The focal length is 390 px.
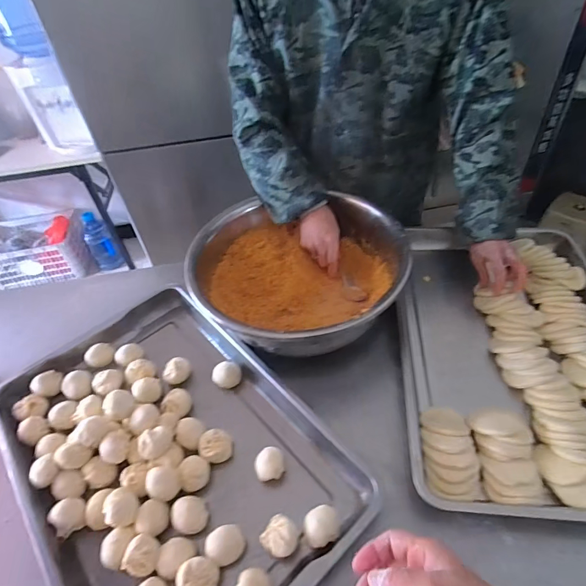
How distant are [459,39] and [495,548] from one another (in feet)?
2.701

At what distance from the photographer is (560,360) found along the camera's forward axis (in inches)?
26.27

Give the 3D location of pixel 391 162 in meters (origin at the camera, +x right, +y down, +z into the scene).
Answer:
(0.209, -0.277, 0.829)

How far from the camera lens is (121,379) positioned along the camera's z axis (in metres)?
0.700

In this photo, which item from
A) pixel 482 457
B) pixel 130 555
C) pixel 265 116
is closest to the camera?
pixel 130 555

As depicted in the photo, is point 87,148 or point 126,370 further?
point 87,148

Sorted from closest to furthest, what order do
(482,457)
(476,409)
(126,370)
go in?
(482,457), (476,409), (126,370)

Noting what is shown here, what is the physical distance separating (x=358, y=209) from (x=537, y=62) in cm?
127.4

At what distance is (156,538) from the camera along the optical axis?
1.711ft

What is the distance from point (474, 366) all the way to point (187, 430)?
19.63 inches

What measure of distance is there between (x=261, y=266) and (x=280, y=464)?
15.79 inches

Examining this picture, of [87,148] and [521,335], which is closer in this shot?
[521,335]

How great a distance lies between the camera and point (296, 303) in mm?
788

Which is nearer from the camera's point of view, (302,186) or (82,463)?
(82,463)

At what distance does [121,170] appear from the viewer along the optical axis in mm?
2067

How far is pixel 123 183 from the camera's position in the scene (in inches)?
82.74

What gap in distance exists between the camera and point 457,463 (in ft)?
1.777

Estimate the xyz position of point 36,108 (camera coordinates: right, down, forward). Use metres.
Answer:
(-1.020, -0.734, 1.544)

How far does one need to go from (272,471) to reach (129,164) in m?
1.956

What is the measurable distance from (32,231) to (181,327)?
1.755m

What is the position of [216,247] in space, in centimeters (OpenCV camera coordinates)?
(-17.7, -10.5, 89.7)

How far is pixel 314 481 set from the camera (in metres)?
0.571

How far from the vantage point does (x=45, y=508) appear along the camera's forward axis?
56.1 centimetres
